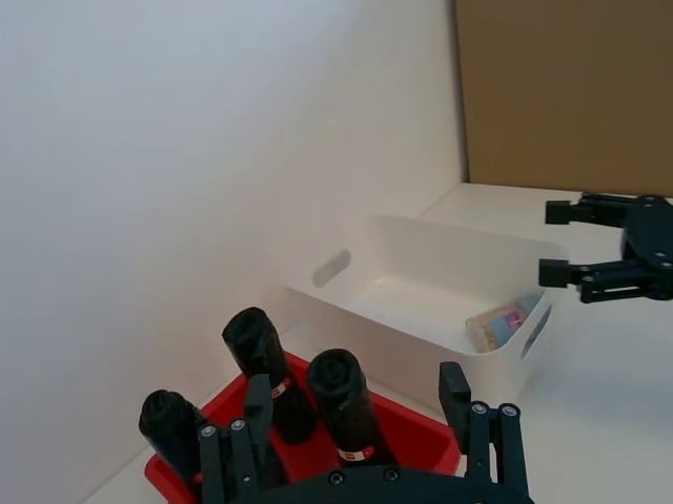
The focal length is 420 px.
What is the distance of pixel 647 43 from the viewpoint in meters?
0.598

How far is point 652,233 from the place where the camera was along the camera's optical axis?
10.23 inches

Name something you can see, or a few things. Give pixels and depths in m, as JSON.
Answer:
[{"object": "white box", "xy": [421, 227], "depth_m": 0.566}, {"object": "brown board", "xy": [568, 95], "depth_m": 0.697}]

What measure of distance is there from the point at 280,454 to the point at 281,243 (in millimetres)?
268

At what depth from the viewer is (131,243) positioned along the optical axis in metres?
0.430

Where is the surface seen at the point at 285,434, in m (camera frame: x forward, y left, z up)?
(0.424, 0.054, -0.194)

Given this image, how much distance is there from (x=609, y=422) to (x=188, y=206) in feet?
1.583

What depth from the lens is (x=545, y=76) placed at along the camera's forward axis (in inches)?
27.81

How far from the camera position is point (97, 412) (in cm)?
43.4

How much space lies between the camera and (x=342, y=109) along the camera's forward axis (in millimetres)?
621

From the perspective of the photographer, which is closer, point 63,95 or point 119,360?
point 63,95

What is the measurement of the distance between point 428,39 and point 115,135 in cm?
57.7

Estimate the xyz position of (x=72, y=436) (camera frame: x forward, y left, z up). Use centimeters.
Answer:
(41.9, 27.2, -19.5)

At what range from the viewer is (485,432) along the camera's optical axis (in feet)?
0.495

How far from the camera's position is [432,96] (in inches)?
30.97

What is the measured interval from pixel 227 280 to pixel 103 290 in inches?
5.75

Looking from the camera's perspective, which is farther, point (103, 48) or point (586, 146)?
point (586, 146)

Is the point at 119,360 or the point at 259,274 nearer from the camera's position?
the point at 119,360
